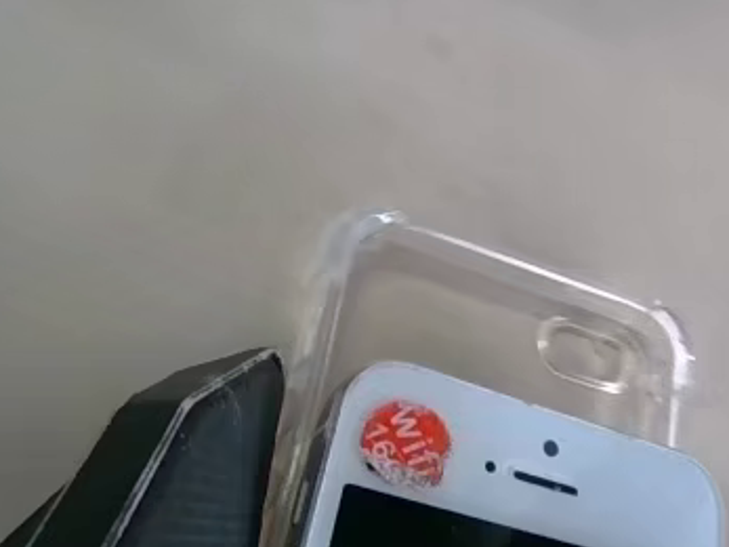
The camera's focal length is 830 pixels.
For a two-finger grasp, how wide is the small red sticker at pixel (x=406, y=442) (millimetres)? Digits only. 11
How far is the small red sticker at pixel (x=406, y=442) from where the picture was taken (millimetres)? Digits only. 99
